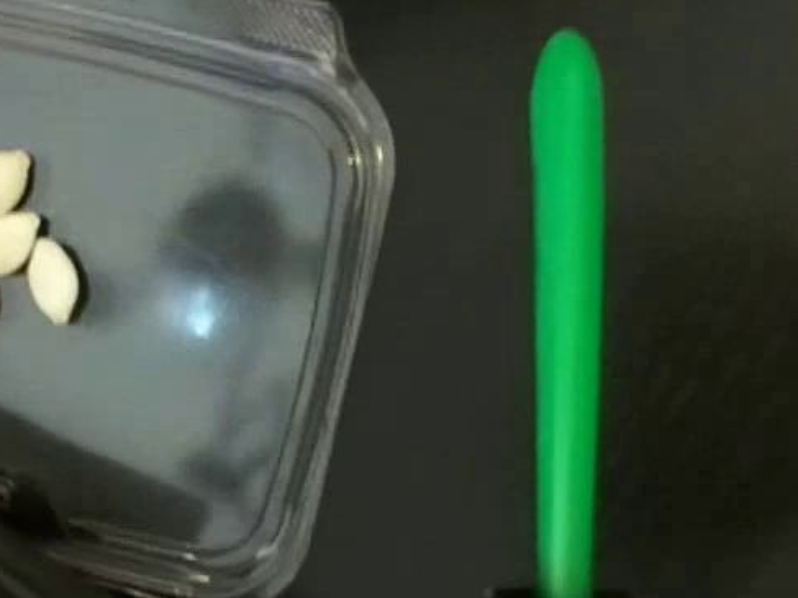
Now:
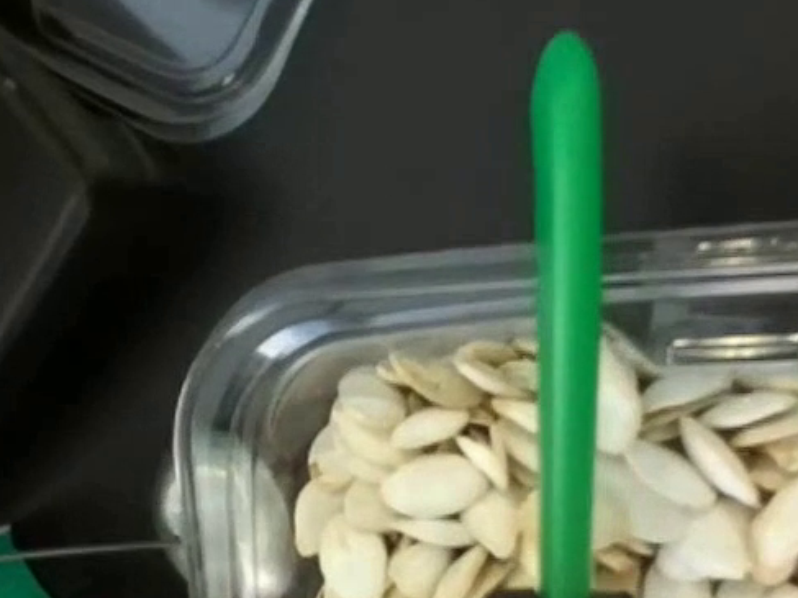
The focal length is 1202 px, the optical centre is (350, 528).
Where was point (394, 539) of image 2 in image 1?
out of view
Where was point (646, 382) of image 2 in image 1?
out of view
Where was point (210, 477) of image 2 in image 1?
out of view
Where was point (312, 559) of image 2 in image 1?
out of view
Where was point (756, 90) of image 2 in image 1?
[738, 480]
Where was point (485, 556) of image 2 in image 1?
out of view
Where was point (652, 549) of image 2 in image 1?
out of view
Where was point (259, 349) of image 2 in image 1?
out of view
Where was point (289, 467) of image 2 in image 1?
out of view
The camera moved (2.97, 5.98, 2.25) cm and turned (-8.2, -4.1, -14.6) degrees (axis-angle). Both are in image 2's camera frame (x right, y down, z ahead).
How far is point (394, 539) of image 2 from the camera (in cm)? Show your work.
Same point in image 1: out of view, so can't triangulate
Depth ≈ 22.3 cm
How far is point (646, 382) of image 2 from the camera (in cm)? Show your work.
Same point in image 1: out of view, so can't triangulate
Depth ≈ 20.5 cm
